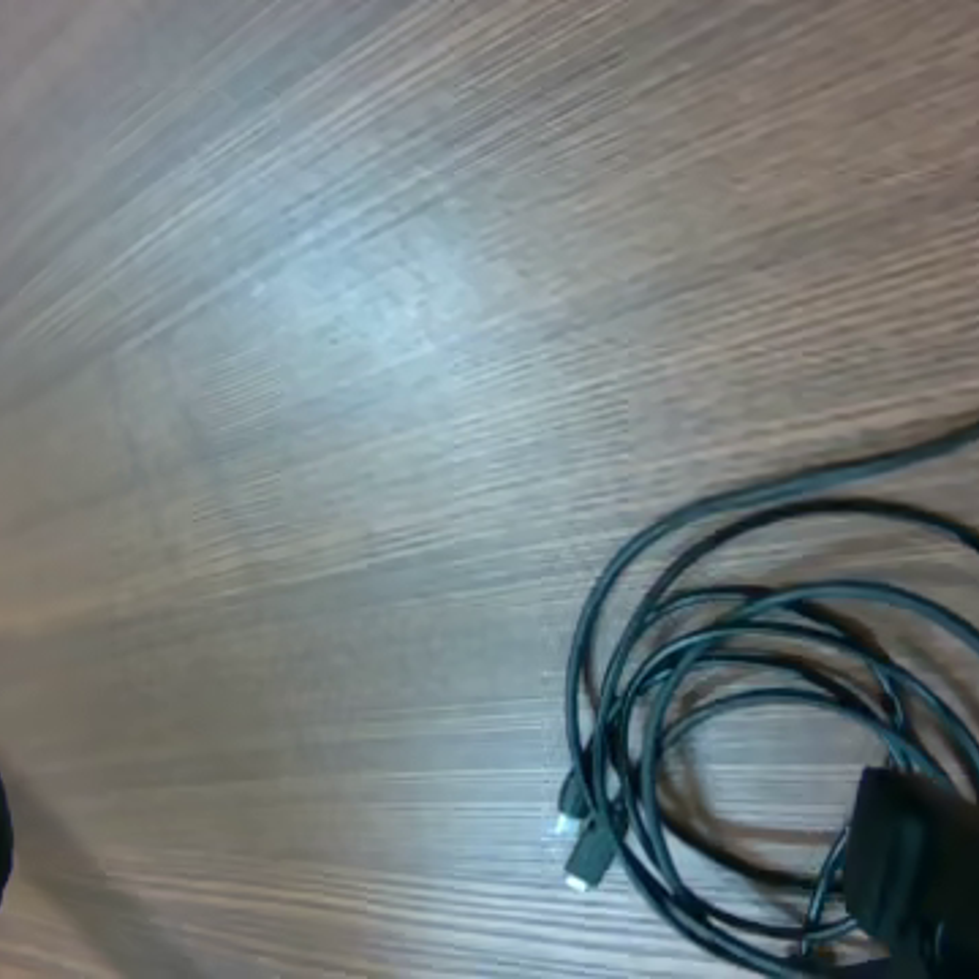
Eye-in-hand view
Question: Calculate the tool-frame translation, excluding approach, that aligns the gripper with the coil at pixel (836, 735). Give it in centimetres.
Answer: right 10.5 cm, down 8.8 cm

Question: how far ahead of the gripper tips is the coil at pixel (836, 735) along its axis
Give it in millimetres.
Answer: 116 mm

